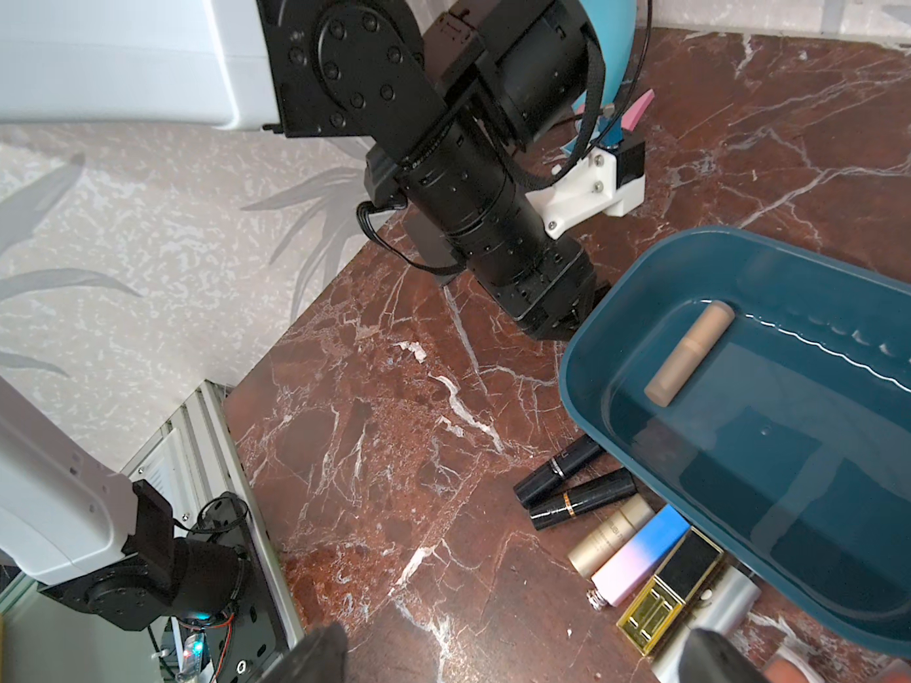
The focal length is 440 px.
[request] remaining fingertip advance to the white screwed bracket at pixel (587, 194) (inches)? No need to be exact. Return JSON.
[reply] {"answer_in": 11}
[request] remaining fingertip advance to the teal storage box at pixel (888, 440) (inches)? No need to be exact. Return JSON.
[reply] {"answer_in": 7}
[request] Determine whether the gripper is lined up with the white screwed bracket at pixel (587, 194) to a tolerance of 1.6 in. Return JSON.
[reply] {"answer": false}
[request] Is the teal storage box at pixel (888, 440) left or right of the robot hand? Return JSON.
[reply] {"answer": "right"}
